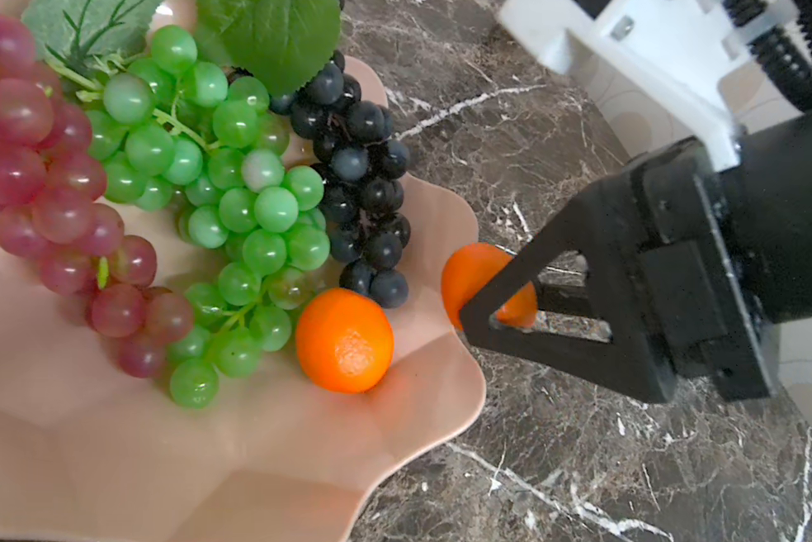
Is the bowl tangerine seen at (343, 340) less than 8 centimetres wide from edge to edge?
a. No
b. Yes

b

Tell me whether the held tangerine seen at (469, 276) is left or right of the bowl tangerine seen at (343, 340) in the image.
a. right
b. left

a

